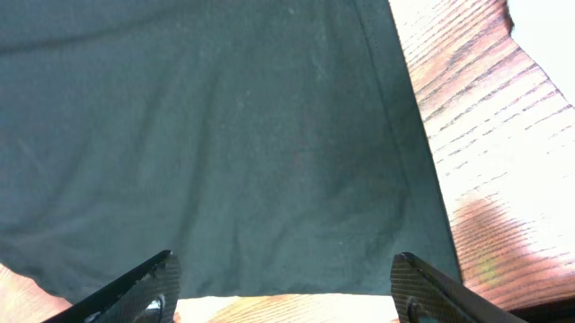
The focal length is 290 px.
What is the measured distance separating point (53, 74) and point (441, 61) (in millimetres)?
317

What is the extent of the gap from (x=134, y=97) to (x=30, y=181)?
0.22 m

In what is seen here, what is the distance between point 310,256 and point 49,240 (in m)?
0.38

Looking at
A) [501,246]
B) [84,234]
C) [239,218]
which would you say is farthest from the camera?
[84,234]

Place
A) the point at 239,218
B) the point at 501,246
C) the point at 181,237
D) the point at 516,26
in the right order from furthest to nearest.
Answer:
the point at 181,237 > the point at 239,218 > the point at 501,246 > the point at 516,26

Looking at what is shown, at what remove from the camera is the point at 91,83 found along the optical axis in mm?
255

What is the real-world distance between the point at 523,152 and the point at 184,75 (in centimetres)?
23.6

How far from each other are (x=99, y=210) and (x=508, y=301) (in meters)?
0.41

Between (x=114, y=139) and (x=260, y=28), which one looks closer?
(x=260, y=28)

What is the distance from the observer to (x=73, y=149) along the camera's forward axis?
301mm

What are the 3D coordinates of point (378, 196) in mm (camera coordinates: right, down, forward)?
(71, 27, 220)

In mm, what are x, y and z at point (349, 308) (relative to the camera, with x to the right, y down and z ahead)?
(63, 146, 285)

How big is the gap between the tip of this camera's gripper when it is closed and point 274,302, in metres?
0.25

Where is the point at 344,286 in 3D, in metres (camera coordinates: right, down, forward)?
(0.056, 0.119, 0.273)

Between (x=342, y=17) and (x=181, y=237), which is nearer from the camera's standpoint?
(x=342, y=17)

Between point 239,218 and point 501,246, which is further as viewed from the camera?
point 239,218

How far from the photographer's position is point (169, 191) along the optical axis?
11.29 inches

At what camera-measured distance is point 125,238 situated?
0.35 m

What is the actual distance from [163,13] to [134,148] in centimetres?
12.9

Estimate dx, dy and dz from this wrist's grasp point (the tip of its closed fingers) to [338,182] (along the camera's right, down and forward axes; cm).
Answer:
(4.1, -1.8, 13.0)

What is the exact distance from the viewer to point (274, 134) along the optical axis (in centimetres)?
22.2

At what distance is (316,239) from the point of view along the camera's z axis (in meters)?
0.26

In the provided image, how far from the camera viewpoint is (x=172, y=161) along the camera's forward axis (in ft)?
0.87

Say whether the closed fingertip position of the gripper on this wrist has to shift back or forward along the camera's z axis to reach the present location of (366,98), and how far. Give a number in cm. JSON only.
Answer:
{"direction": "forward", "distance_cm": 9.6}

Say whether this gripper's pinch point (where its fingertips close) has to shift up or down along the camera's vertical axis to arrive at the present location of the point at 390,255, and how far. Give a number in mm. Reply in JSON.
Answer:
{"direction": "down", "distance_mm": 44}

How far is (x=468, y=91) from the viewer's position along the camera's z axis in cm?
17.1

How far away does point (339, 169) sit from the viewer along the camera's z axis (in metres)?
0.22
